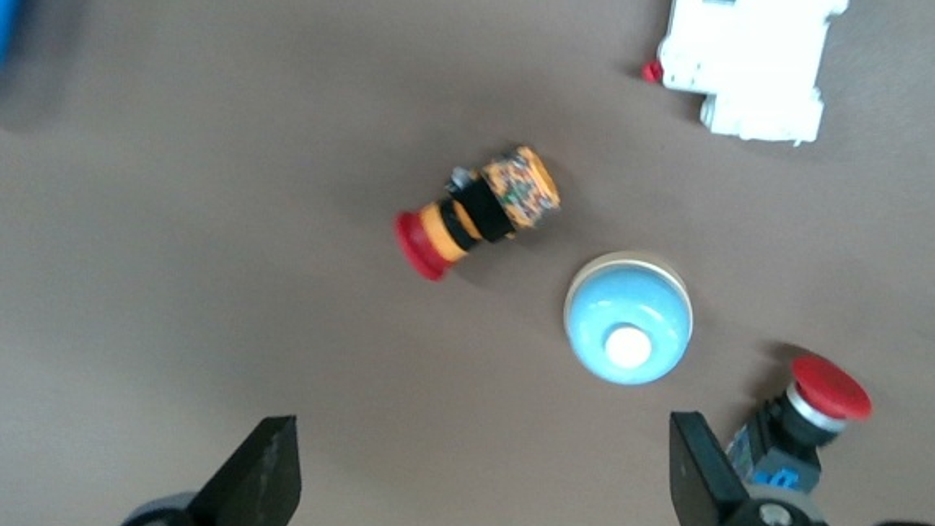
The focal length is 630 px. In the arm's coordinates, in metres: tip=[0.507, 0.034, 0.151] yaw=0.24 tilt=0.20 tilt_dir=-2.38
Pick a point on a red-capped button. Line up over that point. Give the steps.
Red-capped button: pixel (826, 386)
Going straight down, the gripper lands at: (556, 243)
Offset right in the image: about 0.128 m
Offset up in the image: about -0.056 m
Image right, in the arm's axes = (cos(yaw), sin(yaw)) = (cos(0.24), sin(0.24)) = (0.971, 0.238)
Image up, in the arm's axes = (-sin(yaw), cos(yaw)) = (-0.238, 0.971)
Move = offset right * image right + offset up * image up = 0.128 * (0.971, 0.238) + (-0.056) * (-0.238, 0.971) = (0.138, -0.024) m
Target = tip + move = (0.507, 0.034) + (0.138, -0.024) = (0.645, 0.010) m
Distance to move = sqrt(0.138^2 + (-0.024)^2) = 0.140 m
Lined up before moving (within 0.02 m)? 0.140 >= 0.02, so no
